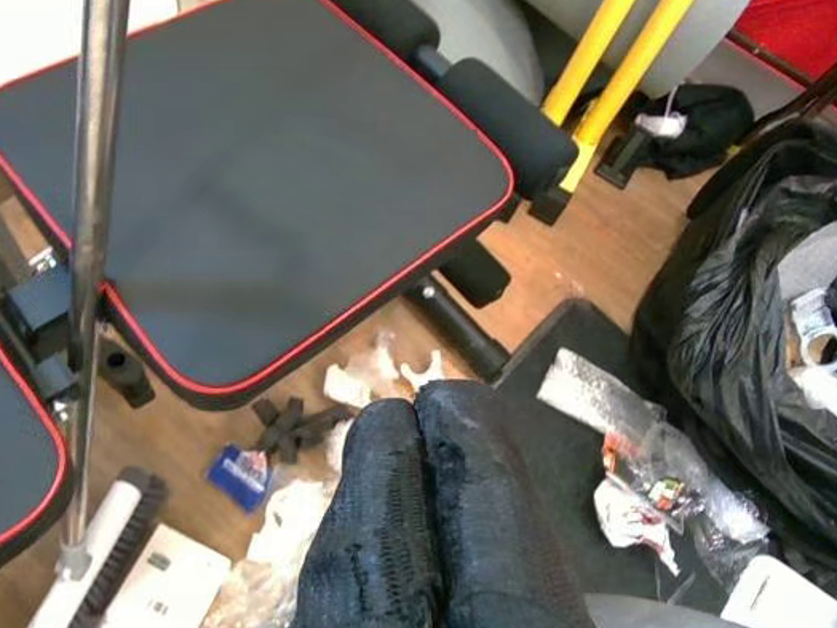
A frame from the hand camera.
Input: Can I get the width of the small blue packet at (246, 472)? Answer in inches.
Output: Roughly 2.6in.
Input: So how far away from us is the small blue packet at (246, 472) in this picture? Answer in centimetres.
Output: The depth is 71.6cm.
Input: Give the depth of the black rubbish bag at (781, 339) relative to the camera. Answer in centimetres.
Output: Somewhere near 76.8cm.
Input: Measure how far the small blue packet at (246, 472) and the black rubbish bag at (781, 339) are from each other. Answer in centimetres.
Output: Estimated: 64.1cm.
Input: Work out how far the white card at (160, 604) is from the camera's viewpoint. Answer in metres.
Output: The camera is 0.649m from the white card at (160, 604).
